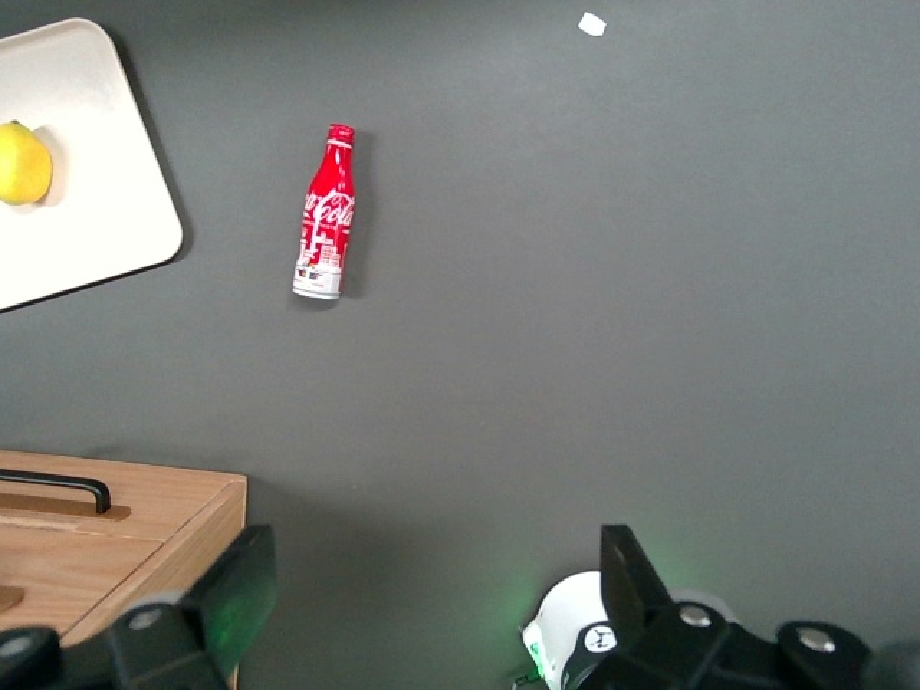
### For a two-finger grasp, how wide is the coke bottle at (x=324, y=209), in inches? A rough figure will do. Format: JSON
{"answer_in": 2}

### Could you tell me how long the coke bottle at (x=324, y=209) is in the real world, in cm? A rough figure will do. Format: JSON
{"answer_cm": 19}

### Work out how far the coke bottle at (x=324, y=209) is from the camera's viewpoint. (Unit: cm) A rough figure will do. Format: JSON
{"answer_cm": 60}

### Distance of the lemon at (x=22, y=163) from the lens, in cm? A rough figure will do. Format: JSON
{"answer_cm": 59}

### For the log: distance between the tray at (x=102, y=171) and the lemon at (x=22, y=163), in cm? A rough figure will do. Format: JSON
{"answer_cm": 7}

